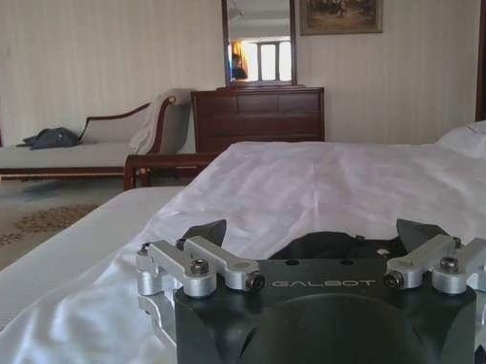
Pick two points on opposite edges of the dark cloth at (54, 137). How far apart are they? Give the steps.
Physical size ≈ 50.8 cm
Edge pixels: (22, 140), (77, 135)
Apparent size = sqrt((77 - 22)^2 + (140 - 135)^2) = 55 px
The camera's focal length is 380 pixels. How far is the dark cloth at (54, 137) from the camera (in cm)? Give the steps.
Depth = focal length * physical size / apparent size = 380 * 50.8 / 55 = 351.0 cm
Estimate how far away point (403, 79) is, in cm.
361.4
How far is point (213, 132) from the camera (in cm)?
323.6
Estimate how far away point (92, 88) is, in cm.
364.5
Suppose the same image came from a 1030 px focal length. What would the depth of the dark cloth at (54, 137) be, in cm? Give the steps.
Depth = focal length * physical size / apparent size = 1030 * 50.8 / 55 = 951.3 cm
